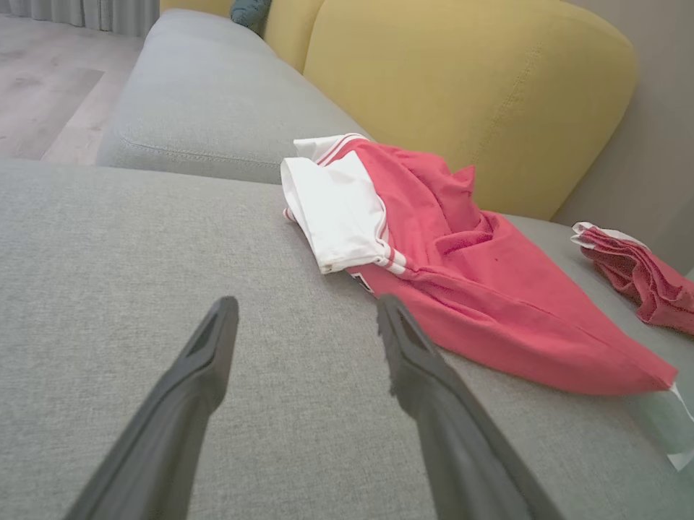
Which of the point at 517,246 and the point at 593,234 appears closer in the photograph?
the point at 517,246

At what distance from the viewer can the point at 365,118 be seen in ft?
3.198

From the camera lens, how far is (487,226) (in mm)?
349

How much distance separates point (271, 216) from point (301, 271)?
0.087 metres

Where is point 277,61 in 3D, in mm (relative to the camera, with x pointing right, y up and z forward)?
(-266, 761, 1347)

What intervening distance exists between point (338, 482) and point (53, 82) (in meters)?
2.118

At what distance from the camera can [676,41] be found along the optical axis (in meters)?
0.674

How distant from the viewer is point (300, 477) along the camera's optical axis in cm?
16.0

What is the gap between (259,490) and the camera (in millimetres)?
150

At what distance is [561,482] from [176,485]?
23.6 centimetres

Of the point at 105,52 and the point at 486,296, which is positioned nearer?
the point at 486,296

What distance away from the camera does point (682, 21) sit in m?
0.665

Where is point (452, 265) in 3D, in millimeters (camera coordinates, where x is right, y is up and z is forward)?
(89, -5, 310)

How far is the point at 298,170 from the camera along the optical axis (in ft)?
1.007

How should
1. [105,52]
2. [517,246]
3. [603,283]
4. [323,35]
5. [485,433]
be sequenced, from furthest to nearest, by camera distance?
[105,52] → [323,35] → [603,283] → [517,246] → [485,433]

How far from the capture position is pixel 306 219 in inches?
10.93

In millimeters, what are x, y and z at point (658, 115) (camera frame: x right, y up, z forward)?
(569, 265, 694)

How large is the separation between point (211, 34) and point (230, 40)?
4.40 inches

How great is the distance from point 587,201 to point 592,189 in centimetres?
2.6

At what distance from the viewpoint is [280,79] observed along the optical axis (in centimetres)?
100.5

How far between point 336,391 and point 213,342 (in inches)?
5.33

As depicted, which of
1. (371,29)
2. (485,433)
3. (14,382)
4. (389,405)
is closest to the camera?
(485,433)

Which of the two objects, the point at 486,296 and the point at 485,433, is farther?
the point at 486,296
